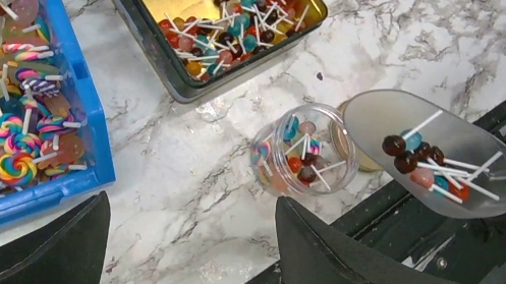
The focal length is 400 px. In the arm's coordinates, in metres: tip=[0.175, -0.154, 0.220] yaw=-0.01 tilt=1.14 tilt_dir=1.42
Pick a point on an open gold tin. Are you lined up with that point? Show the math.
Open gold tin: pixel (125, 7)
Where the gripper would land if lowered straight down: (130, 233)
Offset right in the picture ≈ -0.016 m
Offset up in the picture ≈ 0.202 m
Picture right, in the arm's axes = (cos(yaw), sin(yaw)) = (cos(-0.01), sin(-0.01)) = (1.000, -0.010)
Picture up, in the arm's axes = (-sin(yaw), cos(yaw)) = (0.010, 1.000)
Move = offset right · picture right + offset up · picture up = -0.016 · (1.000, -0.010) + 0.202 · (0.010, 1.000) = (-0.014, 0.202) m
Goal = tip + move = (0.175, -0.154) + (-0.014, 0.202) = (0.161, 0.048) m
Distance to move = √((-0.014)² + 0.202²) = 0.202 m
Lined up (within 0.02 m)? 0.202 ≥ 0.02, so no
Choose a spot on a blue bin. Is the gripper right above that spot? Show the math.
Blue bin: pixel (93, 124)
Where the gripper would land if lowered straight down: (130, 233)
Offset right in the picture ≈ -0.038 m
Offset up in the picture ≈ 0.062 m
Picture right, in the arm's axes = (cos(yaw), sin(yaw)) = (cos(-0.01), sin(-0.01)) = (1.000, -0.010)
Picture up, in the arm's axes = (-sin(yaw), cos(yaw)) = (0.010, 1.000)
Move = offset right · picture right + offset up · picture up = -0.038 · (1.000, -0.010) + 0.062 · (0.010, 1.000) = (-0.037, 0.062) m
Goal = tip + move = (0.175, -0.154) + (-0.037, 0.062) = (0.138, -0.092) m
Distance to move = √((-0.037)² + 0.062²) = 0.072 m
Lined up (within 0.02 m)? 0.072 ≥ 0.02, so no
